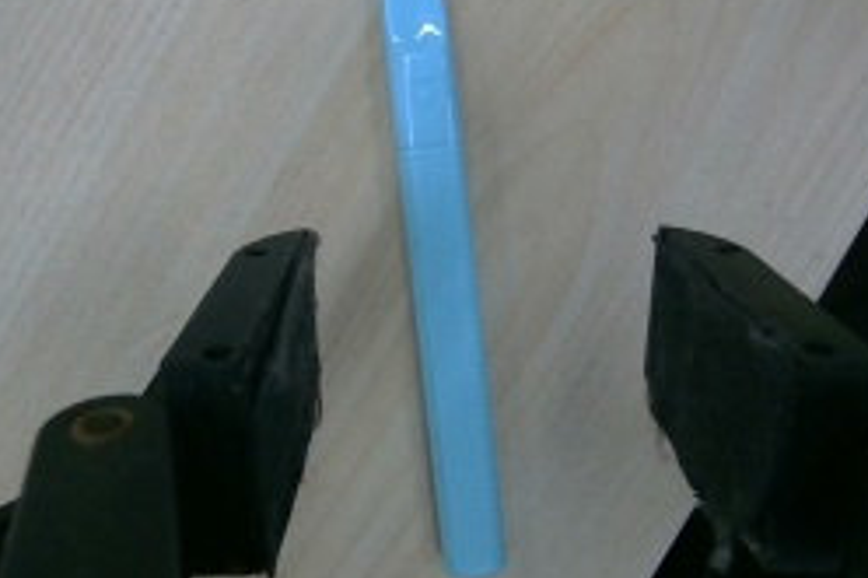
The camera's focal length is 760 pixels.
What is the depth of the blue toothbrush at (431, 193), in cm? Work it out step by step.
True size ≈ 1.2 cm
Edges: (404, 197), (466, 190)
Size in pixels = √((466 − 404)² + (197 − 190)²) = 62 px
Depth = focal length × true size / size in pixels = 760 × 1.2 / 62 = 14.7 cm
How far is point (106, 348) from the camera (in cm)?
14.4
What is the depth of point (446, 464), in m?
0.147
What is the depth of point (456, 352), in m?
0.144
